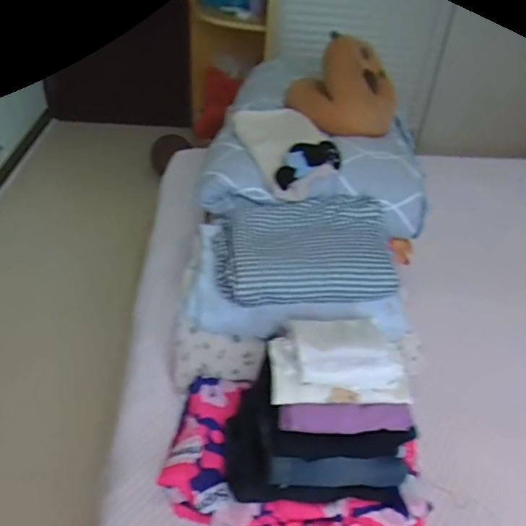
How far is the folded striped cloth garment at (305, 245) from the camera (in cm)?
116.0
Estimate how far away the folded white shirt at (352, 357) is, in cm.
96.6
